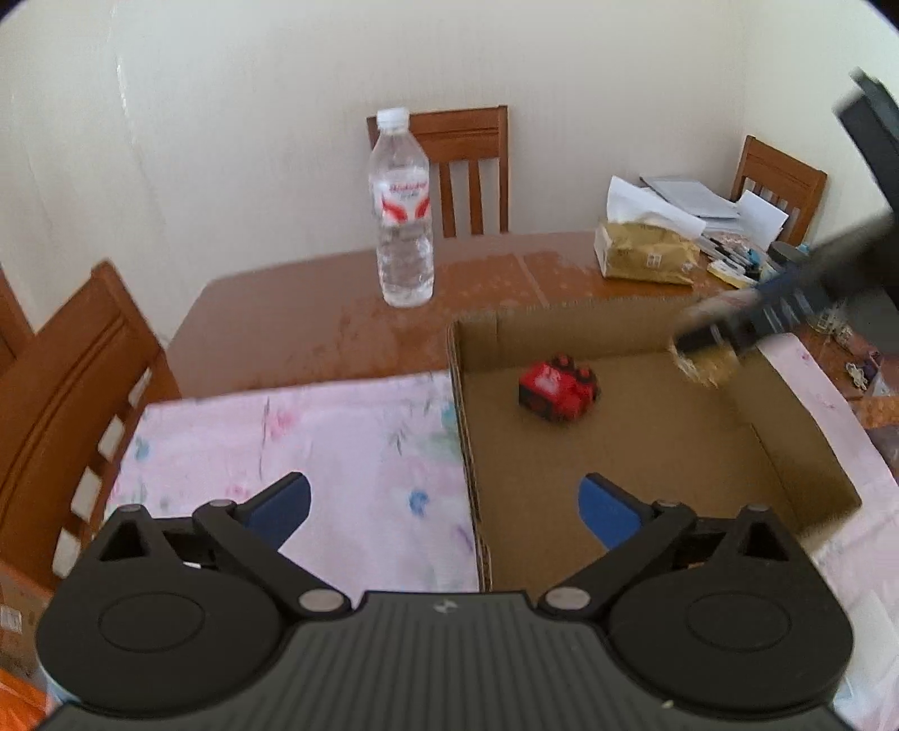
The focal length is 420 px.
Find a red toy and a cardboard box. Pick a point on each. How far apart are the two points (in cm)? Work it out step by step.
Red toy: at (557, 389), depth ≈ 30.2 cm
Cardboard box: at (666, 437), depth ≈ 29.6 cm
Difference in the image plane ≈ 10.0 cm
Depth difference = 30.2 - 29.6 = 0.6 cm
Distance = √(difference in the image plane² + depth difference²) = √(10.0² + 0.6²) = 10.0 cm
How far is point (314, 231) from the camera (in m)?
1.187
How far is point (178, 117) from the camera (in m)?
0.853
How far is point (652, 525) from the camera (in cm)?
8.1
